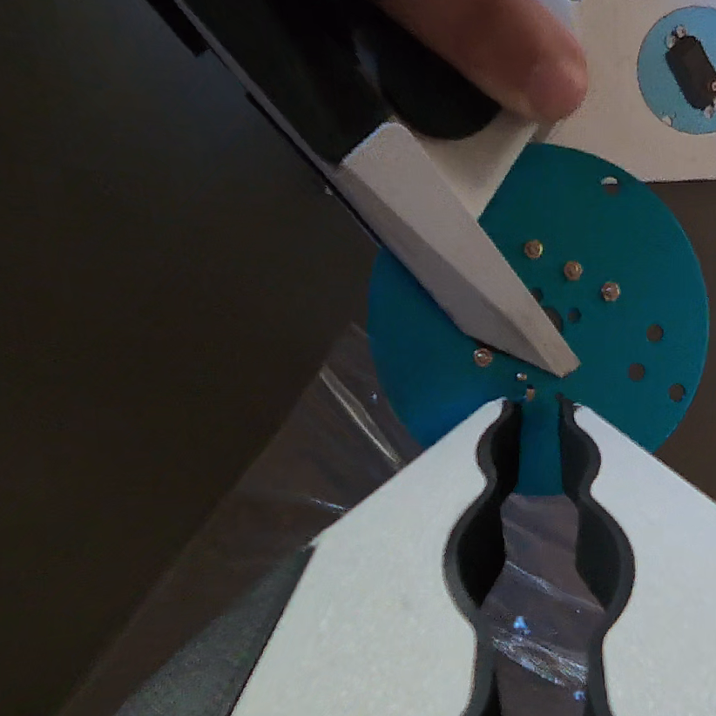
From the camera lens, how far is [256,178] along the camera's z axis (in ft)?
0.816

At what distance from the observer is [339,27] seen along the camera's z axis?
5.43 inches

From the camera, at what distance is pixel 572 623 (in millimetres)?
213

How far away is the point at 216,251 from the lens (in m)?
0.249

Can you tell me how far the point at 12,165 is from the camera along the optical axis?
262 mm

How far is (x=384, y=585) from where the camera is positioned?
0.087 m
